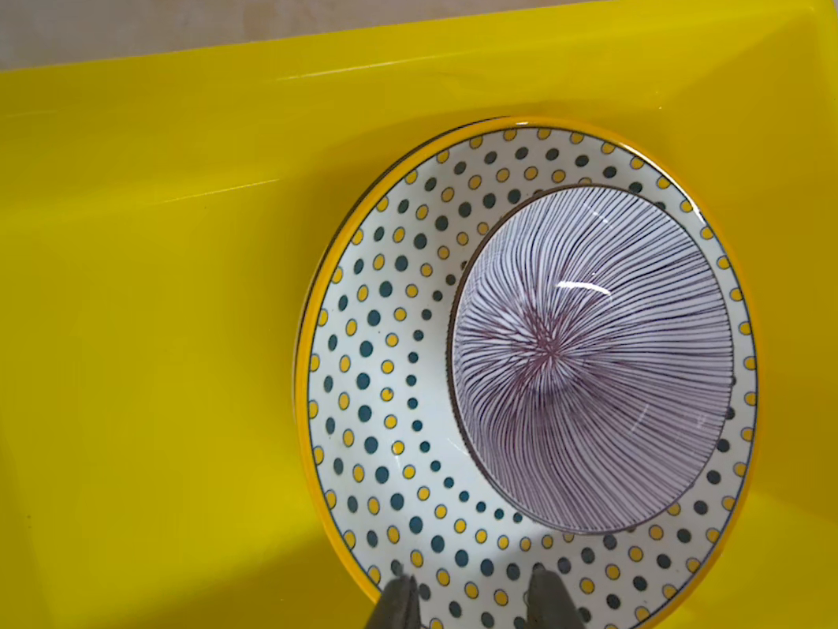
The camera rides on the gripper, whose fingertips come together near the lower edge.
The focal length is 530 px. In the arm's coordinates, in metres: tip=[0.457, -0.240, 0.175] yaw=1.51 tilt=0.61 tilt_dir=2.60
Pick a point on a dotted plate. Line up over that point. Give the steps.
Dotted plate: pixel (415, 515)
Going straight down, the gripper lands at: (369, 472)
Offset right in the picture ≈ 0.020 m
Offset up in the picture ≈ -0.019 m
Picture right, in the arm's axes = (cos(yaw), sin(yaw)) = (cos(1.51), sin(1.51)) = (0.061, 0.998)
Picture up, in the arm's axes = (-sin(yaw), cos(yaw)) = (-0.998, 0.061)
Move = offset right × picture right + offset up × picture up = 0.020 × (0.061, 0.998) + (-0.019) × (-0.998, 0.061) = (0.020, 0.019) m
Target = tip + move = (0.457, -0.240) + (0.020, 0.019) = (0.477, -0.221) m
Length of the move = √(0.020² + 0.019²) = 0.028 m
Already lined up (within 0.02 m)? 0.028 ≥ 0.02, so no
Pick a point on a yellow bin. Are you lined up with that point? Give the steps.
Yellow bin: pixel (27, 581)
Going straight down, the gripper lands at: (369, 472)
Offset right in the picture ≈ -0.124 m
Offset up in the picture ≈ -0.038 m
Picture right, in the arm's axes = (cos(yaw), sin(yaw)) = (cos(1.51), sin(1.51)) = (0.061, 0.998)
Picture up, in the arm's axes = (-sin(yaw), cos(yaw)) = (-0.998, 0.061)
Move = offset right × picture right + offset up × picture up = -0.124 × (0.061, 0.998) + (-0.038) × (-0.998, 0.061) = (0.030, -0.126) m
Target = tip + move = (0.457, -0.240) + (0.030, -0.126) = (0.487, -0.366) m
Length of the move = √(0.030² + (-0.126)²) = 0.130 m
Lined up (within 0.02 m)? 0.130 ≥ 0.02, so no
